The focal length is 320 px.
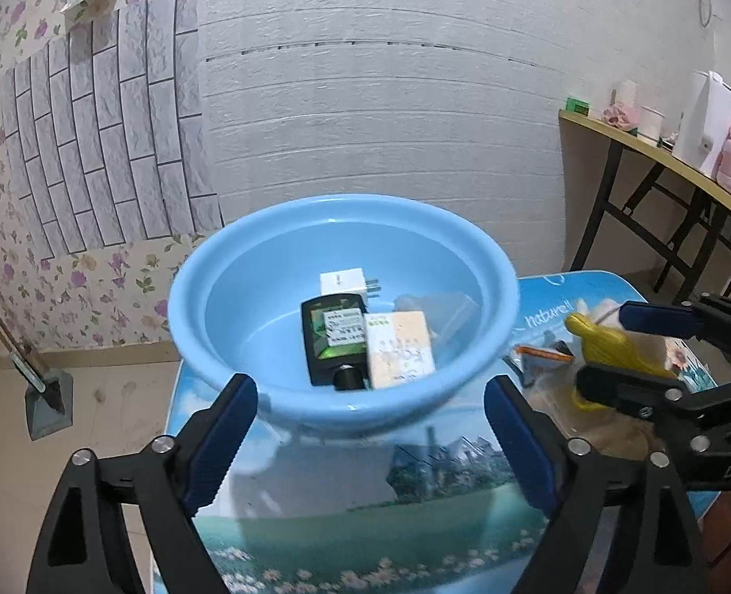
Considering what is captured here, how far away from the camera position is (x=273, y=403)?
0.136 meters

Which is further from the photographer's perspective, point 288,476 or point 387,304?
point 387,304

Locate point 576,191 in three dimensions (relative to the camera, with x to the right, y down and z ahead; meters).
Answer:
(0.669, -0.330, 0.821)

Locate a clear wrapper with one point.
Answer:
[441, 311]

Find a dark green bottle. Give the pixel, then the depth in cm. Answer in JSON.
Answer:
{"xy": [333, 337], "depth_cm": 26.3}

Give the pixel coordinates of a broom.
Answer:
(53,399)

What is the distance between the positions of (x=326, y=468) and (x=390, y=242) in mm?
221

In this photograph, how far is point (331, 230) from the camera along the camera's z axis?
32.6 centimetres

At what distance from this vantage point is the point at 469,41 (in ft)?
1.694

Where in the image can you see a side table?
(680,168)

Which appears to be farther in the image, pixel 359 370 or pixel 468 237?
pixel 468 237

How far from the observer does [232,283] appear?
26.7 cm

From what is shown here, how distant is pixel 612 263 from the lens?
3.553 ft

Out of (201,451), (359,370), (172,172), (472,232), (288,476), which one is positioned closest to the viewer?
(201,451)

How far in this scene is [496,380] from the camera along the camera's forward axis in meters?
0.101

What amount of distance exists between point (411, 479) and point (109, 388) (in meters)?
1.124

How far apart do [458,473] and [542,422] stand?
0.469 feet

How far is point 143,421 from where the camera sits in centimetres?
75.3

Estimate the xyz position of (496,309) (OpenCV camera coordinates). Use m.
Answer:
(0.083, 0.008, 0.193)

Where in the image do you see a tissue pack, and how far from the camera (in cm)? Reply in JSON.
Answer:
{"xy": [398, 351], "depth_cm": 22.6}

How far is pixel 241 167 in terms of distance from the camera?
0.624 m

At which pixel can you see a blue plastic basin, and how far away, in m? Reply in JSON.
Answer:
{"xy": [221, 274], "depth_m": 0.255}

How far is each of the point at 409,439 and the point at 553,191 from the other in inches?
35.41
